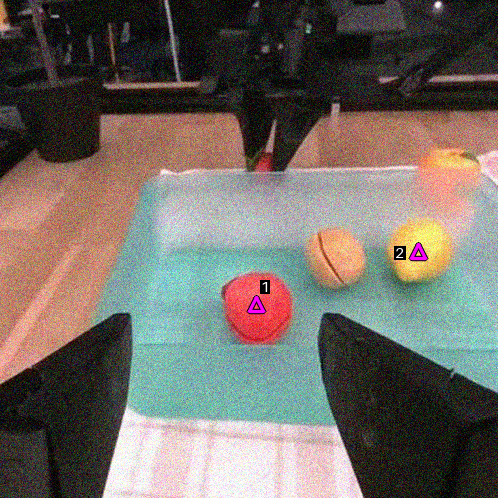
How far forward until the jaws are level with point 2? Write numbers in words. Twenty centimetres
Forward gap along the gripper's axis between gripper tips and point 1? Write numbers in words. Fifteen centimetres
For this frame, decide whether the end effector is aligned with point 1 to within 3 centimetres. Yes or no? No
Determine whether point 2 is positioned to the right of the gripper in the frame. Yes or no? Yes
